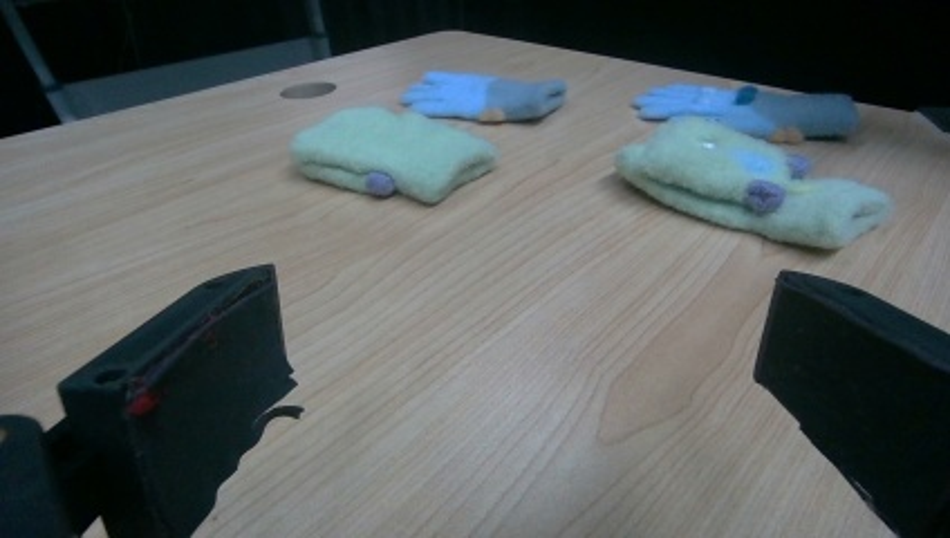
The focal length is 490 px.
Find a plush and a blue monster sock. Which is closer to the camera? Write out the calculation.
Plush: at (706, 169), depth ≈ 23.1 cm
Blue monster sock: at (480, 97), depth ≈ 36.5 cm
Comparison: 23.1 < 36.5
Closer to the camera: plush
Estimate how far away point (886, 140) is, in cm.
30.6
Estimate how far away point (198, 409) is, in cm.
6.8
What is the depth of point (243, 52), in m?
1.546
